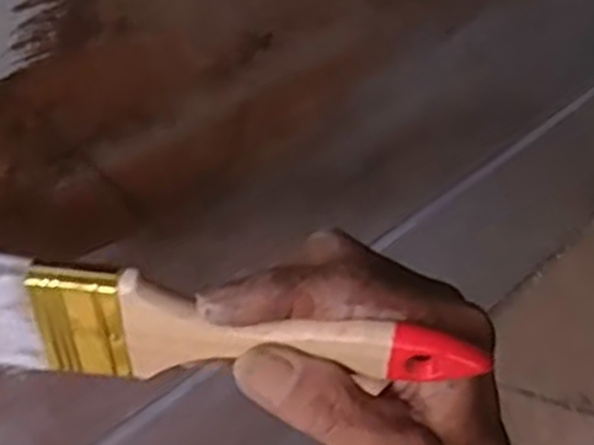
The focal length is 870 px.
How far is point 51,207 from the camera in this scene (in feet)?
1.069

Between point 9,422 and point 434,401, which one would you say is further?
point 9,422

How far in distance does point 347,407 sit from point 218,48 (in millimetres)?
147

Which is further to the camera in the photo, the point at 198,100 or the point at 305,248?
the point at 198,100

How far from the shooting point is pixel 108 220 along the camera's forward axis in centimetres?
34.7

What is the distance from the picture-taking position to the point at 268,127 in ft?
1.294

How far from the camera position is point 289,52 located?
37.3 cm

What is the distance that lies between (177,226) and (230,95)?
0.065 meters

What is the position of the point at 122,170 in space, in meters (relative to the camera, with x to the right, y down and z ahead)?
(-0.065, -0.020, 0.337)

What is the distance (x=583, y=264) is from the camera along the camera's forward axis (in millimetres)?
855

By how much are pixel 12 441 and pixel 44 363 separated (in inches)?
4.34

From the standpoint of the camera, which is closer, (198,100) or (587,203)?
(198,100)

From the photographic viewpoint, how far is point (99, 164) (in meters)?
0.328

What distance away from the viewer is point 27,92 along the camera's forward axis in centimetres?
29.0

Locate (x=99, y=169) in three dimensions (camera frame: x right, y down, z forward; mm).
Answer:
(-71, -20, 329)

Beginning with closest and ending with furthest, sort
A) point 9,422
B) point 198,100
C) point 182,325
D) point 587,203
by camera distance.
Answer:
point 182,325 < point 198,100 < point 9,422 < point 587,203

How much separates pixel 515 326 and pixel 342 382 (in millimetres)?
540

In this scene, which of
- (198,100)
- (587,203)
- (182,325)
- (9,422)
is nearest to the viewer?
(182,325)

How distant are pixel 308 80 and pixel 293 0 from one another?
0.161 feet

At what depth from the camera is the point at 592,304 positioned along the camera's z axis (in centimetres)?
82.8

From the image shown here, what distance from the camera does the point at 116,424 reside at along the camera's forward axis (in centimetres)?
45.3

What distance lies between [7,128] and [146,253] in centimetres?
10.4

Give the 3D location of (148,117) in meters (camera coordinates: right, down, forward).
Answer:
(-0.054, -0.039, 0.330)
